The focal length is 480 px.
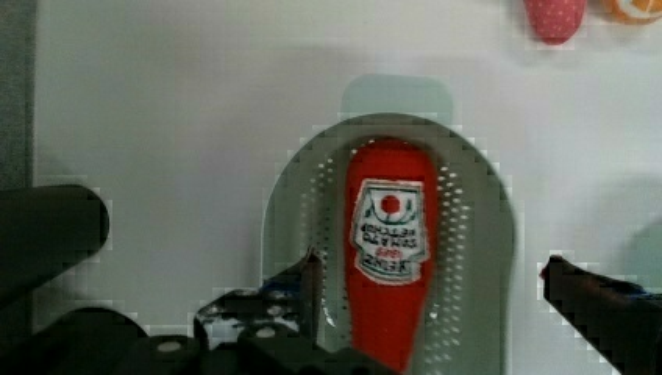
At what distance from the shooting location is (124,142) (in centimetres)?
37.8

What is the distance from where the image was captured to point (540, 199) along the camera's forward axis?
381mm

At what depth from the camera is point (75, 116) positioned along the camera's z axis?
378 mm

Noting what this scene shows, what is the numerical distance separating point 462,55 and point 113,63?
0.902 ft

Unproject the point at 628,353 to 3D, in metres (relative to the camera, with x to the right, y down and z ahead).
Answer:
(0.075, 0.044, 0.124)

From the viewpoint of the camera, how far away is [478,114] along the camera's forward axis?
382 millimetres

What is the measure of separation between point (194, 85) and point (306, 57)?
0.091 meters

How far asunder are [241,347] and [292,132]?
28.6 cm

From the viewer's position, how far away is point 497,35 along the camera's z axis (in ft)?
1.266

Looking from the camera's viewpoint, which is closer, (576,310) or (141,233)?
(576,310)

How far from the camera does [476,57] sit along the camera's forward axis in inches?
15.13

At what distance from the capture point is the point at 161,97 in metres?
0.379

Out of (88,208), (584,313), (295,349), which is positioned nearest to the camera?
(295,349)

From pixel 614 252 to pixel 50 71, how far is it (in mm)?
466

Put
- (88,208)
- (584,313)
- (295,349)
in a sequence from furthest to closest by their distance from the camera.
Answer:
1. (88,208)
2. (584,313)
3. (295,349)

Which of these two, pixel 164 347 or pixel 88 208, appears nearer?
pixel 164 347

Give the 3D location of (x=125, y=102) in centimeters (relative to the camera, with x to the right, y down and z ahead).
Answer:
(-16.6, -6.3, 37.8)

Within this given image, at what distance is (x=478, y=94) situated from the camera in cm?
38.2

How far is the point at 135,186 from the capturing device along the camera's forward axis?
0.376 metres

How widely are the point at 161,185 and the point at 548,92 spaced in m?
0.313

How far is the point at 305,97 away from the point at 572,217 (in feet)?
0.759

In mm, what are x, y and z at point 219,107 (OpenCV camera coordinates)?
(-94, -59, 380)

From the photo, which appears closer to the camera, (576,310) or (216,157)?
(576,310)
